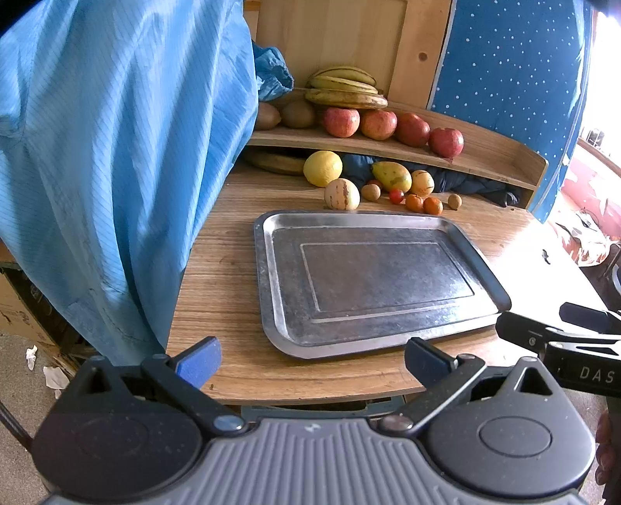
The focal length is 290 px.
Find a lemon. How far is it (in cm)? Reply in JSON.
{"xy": [324, 165], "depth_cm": 42.6}
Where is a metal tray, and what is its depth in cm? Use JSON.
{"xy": [346, 282], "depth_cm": 30.6}
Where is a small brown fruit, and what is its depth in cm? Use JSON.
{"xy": [369, 192], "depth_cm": 43.8}
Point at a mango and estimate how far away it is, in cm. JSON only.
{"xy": [391, 174], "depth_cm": 44.4}
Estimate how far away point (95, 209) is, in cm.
22.3
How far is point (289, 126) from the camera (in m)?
0.466
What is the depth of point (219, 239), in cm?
33.2
